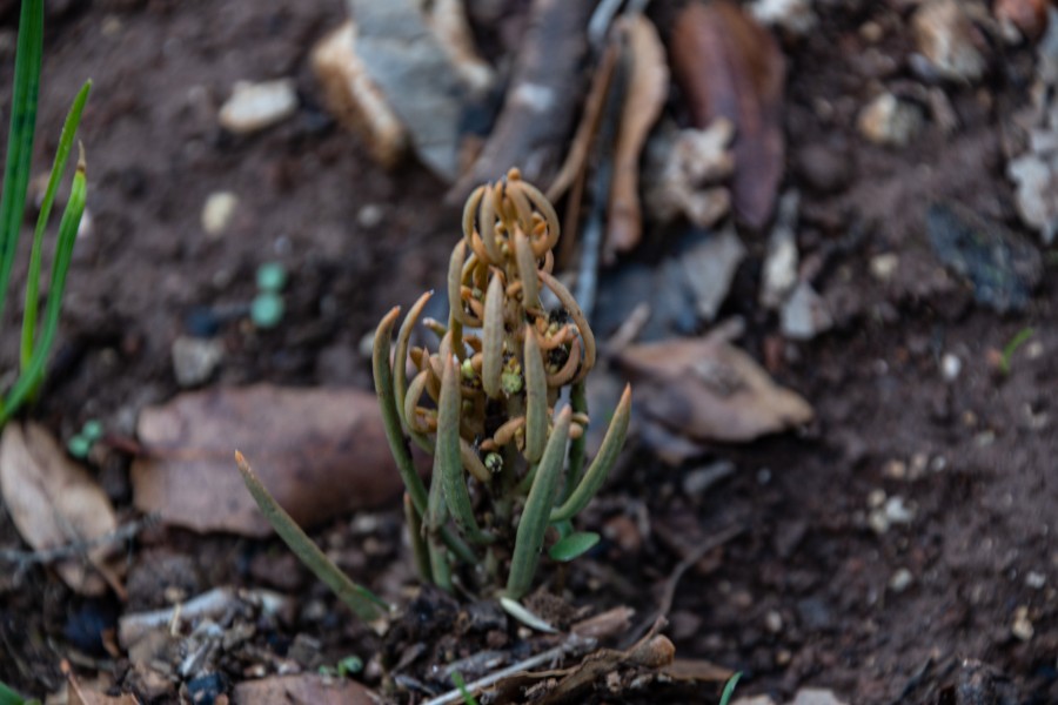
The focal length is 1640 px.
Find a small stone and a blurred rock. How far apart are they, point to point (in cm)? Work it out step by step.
Small stone: pixel (258, 106), depth ≈ 39.0 cm
Blurred rock: pixel (357, 96), depth ≈ 38.0 cm
Gap in the image plane ≈ 2.5 cm
Depth gap = 39.0 - 38.0 = 1.0 cm
Distance = √(gap in the image plane² + depth gap²) = √(2.5² + 1.0²) = 2.7 cm
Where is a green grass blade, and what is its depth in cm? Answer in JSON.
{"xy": [42, 220], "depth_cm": 30.5}
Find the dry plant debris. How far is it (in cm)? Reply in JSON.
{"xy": [282, 455], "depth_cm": 34.2}
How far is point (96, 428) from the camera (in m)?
0.353
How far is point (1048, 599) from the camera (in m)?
0.327
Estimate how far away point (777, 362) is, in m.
0.362
